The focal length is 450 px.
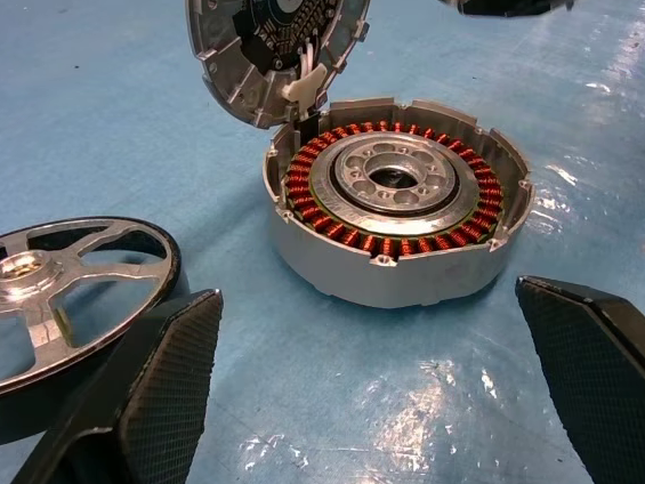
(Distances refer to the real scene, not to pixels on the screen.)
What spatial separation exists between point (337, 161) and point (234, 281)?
55 millimetres

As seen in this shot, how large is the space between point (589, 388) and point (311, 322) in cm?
8.4

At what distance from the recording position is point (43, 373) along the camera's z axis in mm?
95

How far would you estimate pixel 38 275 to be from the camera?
0.389 feet

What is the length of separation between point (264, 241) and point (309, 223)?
0.04 metres

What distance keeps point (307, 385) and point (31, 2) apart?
33.9cm

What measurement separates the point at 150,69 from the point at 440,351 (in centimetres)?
21.9

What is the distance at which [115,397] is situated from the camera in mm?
63

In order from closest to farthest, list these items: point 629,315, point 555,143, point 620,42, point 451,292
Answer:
point 629,315 < point 451,292 < point 555,143 < point 620,42

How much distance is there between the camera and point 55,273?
123mm

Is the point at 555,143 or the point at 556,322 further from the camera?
the point at 555,143

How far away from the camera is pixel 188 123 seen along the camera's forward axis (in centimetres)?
21.9

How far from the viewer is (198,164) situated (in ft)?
0.65

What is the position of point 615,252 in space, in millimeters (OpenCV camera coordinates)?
(114, 4, 171)

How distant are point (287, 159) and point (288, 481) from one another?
105 millimetres

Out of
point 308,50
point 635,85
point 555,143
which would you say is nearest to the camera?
point 308,50

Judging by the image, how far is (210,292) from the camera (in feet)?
0.32

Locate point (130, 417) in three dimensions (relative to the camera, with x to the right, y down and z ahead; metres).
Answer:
(-0.027, 0.024, 0.062)

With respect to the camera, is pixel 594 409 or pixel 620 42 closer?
pixel 594 409

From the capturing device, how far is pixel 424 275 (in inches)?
4.98

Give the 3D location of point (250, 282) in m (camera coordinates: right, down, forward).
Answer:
(-0.025, 0.014, 0.155)

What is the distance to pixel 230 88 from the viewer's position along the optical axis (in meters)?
0.14

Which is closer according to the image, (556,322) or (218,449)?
(556,322)
